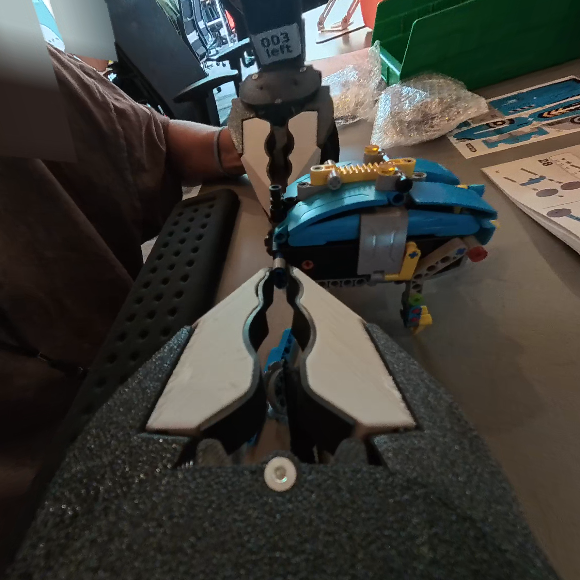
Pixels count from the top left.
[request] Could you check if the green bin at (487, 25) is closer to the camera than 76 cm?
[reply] yes
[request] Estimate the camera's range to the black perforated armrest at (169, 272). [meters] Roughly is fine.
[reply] approx. 0.29 m
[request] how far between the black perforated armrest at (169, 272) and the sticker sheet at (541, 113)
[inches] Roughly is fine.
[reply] approx. 18 in
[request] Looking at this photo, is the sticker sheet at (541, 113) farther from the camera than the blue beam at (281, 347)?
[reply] yes
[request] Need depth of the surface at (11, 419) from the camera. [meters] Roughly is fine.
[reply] approx. 0.22 m
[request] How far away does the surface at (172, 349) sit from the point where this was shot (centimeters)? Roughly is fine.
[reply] approx. 8 cm
